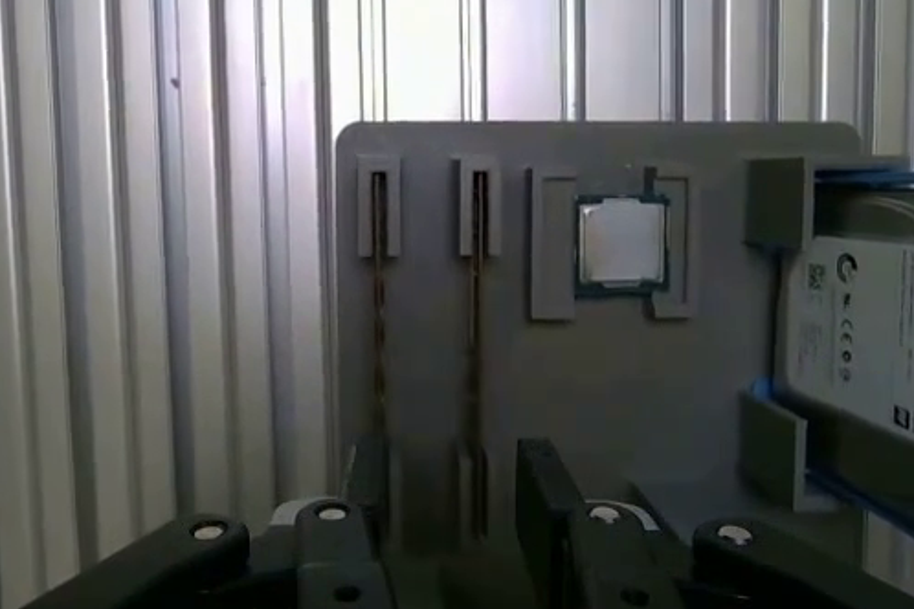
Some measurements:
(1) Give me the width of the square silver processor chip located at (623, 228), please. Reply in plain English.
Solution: The square silver processor chip located at (623, 228): about 3.3 cm.
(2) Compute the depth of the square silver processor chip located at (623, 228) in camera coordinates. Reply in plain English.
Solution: The camera is 26.9 cm from the square silver processor chip located at (623, 228).
